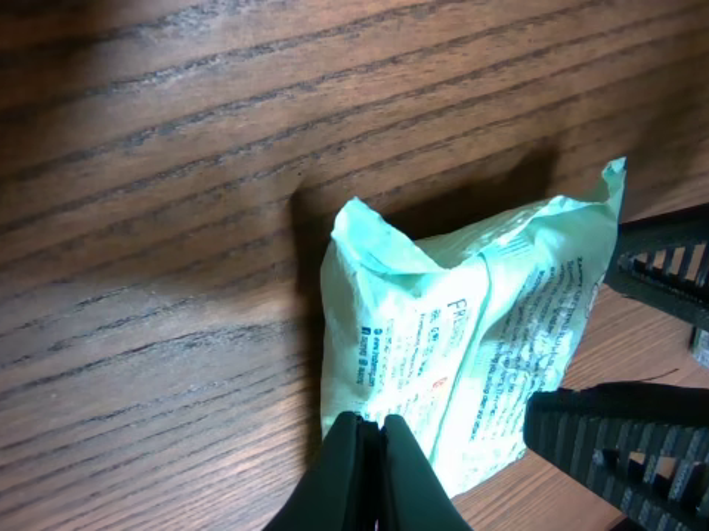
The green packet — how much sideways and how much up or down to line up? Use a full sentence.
The planar move that aligns the end effector with the green packet is 0.018 m to the right and 0.023 m up.

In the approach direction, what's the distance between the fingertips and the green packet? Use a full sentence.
The forward offset of the green packet from the gripper's fingertips along the approach axis is 0.011 m.

